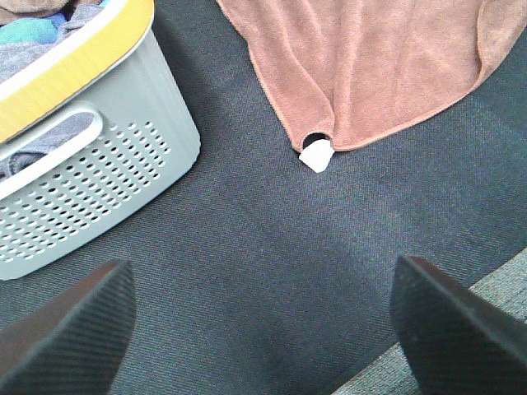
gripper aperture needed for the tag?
Approx. 3.0 cm.
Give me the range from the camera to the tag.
Approx. 37.3 cm.
